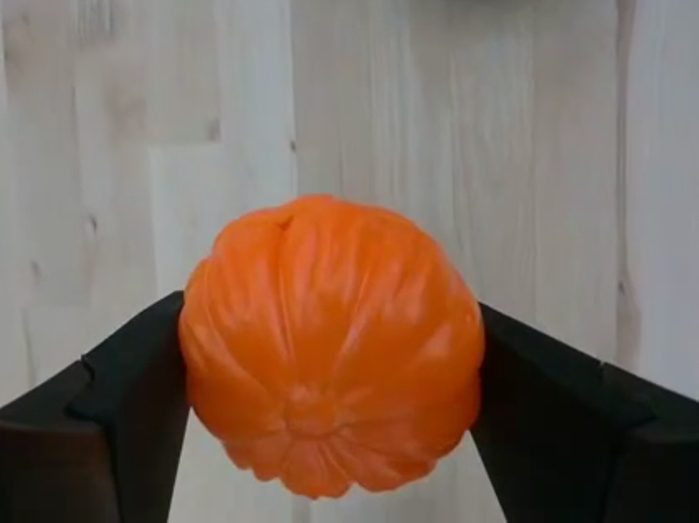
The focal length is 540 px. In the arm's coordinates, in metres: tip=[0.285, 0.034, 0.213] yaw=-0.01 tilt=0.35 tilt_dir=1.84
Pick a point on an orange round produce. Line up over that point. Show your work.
Orange round produce: at (328, 348)
Where the gripper would land: (332, 324)
Offset right in the picture: about 0.000 m
Offset up in the picture: about 0.004 m
Picture right, in the arm's axes = (cos(yaw), sin(yaw)) = (cos(-0.01), sin(-0.01)) = (1.000, -0.010)
Picture up, in the arm's axes = (-sin(yaw), cos(yaw)) = (0.010, 1.000)
Move = offset right * picture right + offset up * picture up = 0.000 * (1.000, -0.010) + 0.004 * (0.010, 1.000) = (0.000, 0.004) m
New position = tip + move = (0.285, 0.034) + (0.000, 0.004) = (0.285, 0.038) m
Distance to move = sqrt(0.000^2 + 0.004^2) = 0.004 m
Lined up before moving (within 0.02 m)? 0.004 < 0.02, so yes
